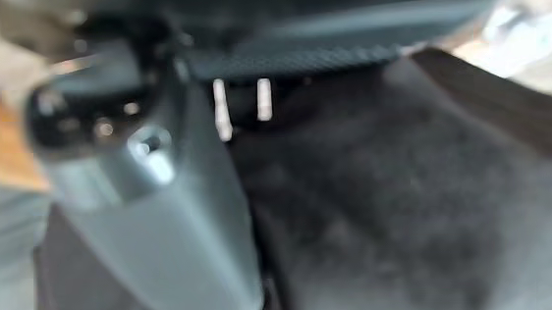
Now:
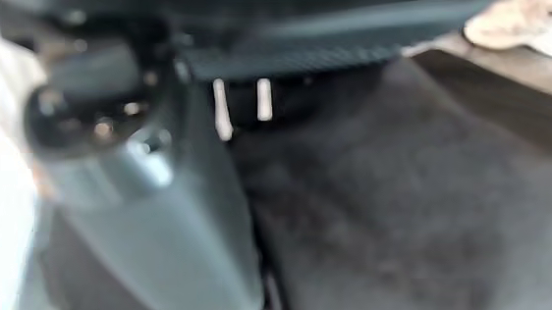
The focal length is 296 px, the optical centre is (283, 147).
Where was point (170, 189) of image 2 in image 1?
on the gripper
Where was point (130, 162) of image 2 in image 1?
on the gripper
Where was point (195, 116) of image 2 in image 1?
on the gripper
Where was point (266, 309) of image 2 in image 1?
on the gripper
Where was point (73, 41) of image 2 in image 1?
on the gripper
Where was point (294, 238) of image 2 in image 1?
moved
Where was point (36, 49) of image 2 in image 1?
on the gripper
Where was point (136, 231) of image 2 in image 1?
on the gripper
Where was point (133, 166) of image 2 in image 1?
on the gripper
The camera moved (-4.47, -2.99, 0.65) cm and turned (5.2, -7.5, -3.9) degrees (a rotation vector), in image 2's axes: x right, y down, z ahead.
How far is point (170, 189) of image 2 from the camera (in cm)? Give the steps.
Same point in image 1: it moves with the camera, so can't triangulate
Depth by eye ≈ 6.7 cm
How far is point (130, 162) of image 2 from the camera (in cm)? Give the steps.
Same point in image 1: it moves with the camera, so can't triangulate
Depth by eye ≈ 6.0 cm
